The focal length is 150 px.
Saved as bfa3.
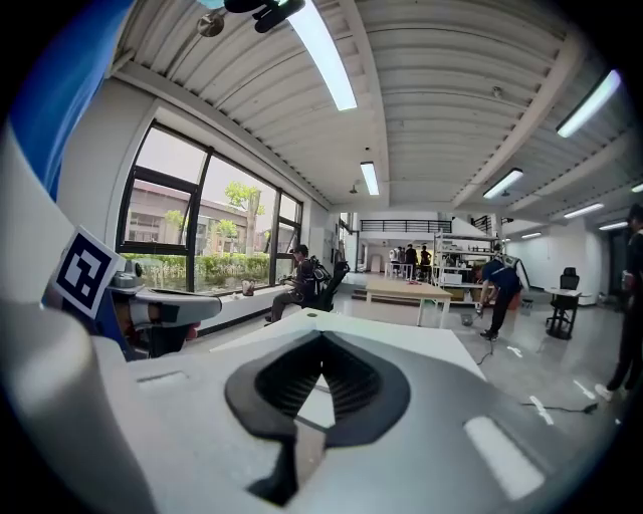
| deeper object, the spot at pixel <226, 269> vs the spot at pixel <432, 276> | the spot at pixel <432, 276> |
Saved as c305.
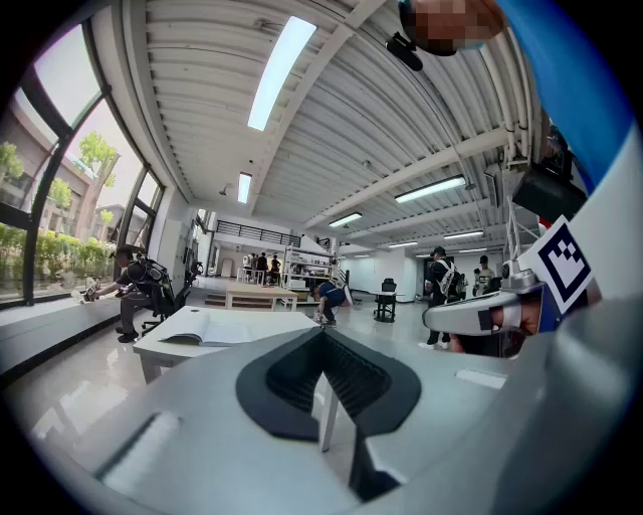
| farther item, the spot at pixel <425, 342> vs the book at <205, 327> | the spot at pixel <425, 342> |
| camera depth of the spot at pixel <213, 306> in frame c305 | 3.1 m |
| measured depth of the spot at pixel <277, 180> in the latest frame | 2.9 m |
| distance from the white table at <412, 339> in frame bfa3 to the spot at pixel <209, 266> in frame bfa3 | 2.6 m |
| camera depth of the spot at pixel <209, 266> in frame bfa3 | 2.0 m |
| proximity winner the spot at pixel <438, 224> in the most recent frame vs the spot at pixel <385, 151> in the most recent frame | the spot at pixel <385, 151> in the most recent frame |
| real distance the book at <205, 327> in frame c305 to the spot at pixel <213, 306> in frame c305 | 3.5 m |
